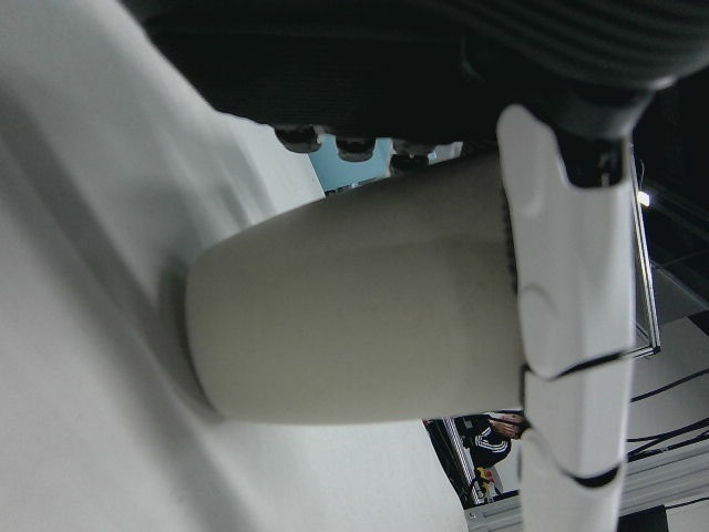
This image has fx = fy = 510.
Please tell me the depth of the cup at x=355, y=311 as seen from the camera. 11.0 cm
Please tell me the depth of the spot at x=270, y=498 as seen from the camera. 16.9 cm
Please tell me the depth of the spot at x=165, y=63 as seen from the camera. 21.6 cm
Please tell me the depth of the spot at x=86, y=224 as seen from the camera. 12.4 cm
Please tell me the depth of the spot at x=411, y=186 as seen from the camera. 11.4 cm
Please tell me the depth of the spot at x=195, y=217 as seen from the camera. 18.9 cm
